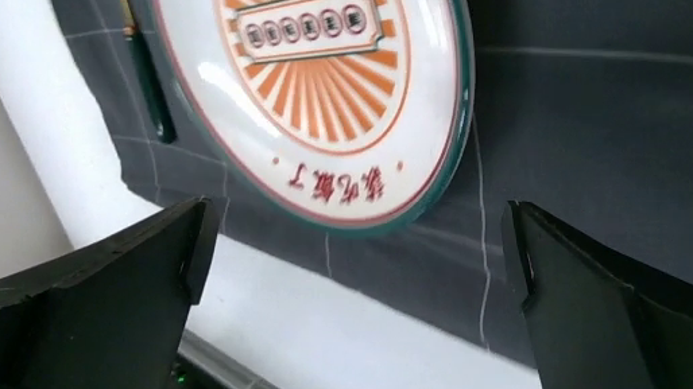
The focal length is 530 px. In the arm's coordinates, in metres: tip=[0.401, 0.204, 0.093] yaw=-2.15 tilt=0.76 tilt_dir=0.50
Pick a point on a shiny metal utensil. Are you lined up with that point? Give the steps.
Shiny metal utensil: pixel (151, 88)
Spot straight below the gripper: (498, 112)
Error right in the image: about -0.254 m
Error up in the image: about -0.060 m (as if seen from straight overhead; perspective puts the point's pixel above the landing spot)
Image right, in the arm's axes = (cos(yaw), sin(yaw)) = (cos(-2.15), sin(-2.15)) = (-0.547, -0.837)
Image up, in the arm's axes = (-sin(yaw), cos(yaw)) = (0.837, -0.547)
Move = error right * image right + error up * image up = -0.254 * (-0.547, -0.837) + (-0.060) * (0.837, -0.547) = (0.089, 0.245) m
Goal = tip + move = (0.401, 0.204) + (0.089, 0.245) = (0.490, 0.449) m
Length of the move = sqrt(0.089^2 + 0.245^2) = 0.261 m
Lined up (within 0.02 m)? 0.261 >= 0.02, so no
